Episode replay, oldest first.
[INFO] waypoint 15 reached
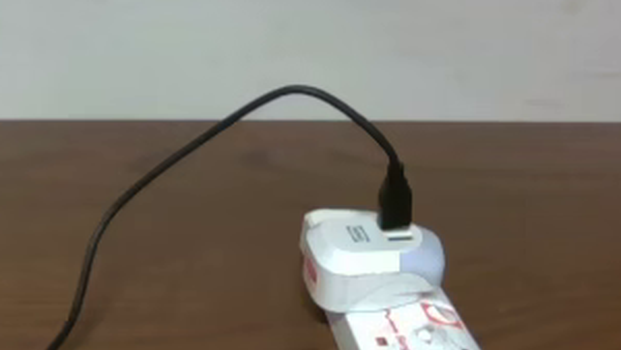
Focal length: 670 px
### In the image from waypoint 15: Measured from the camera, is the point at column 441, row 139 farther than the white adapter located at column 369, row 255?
yes

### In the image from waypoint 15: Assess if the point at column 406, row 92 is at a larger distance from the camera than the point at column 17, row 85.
yes

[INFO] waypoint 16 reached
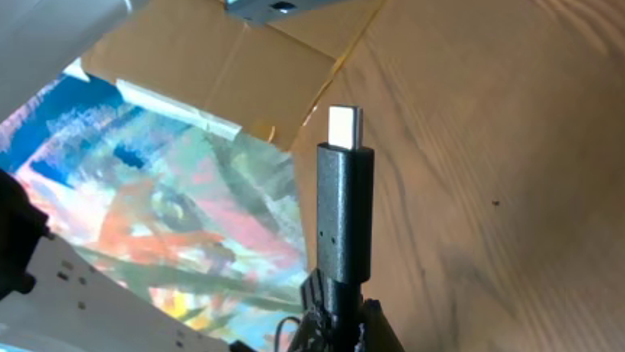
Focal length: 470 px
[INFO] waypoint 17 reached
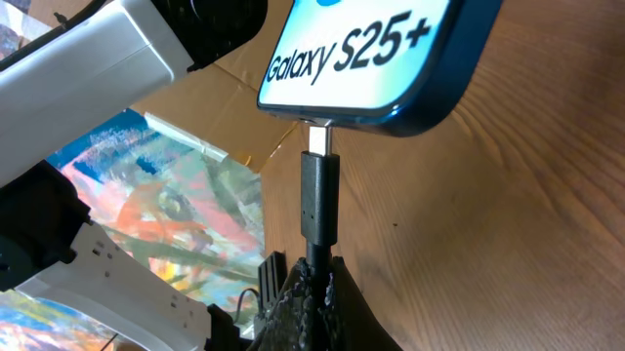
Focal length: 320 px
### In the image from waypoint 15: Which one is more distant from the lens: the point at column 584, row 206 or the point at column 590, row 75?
point at column 590, row 75

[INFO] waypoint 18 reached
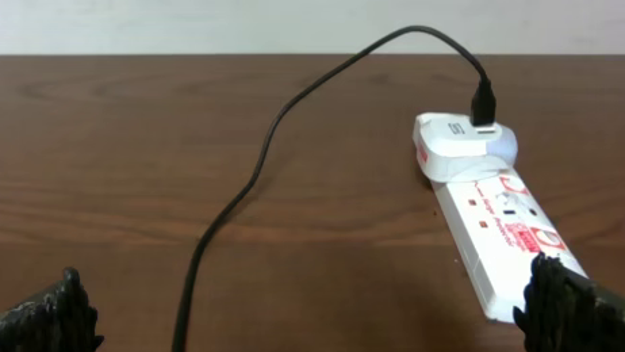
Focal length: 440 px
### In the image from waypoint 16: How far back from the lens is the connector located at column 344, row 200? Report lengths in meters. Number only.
0.087

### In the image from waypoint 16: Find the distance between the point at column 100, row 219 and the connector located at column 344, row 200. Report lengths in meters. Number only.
1.046

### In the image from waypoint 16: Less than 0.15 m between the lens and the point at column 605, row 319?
no

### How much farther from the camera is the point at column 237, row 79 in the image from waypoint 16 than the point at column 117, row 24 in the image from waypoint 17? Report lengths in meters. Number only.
0.658

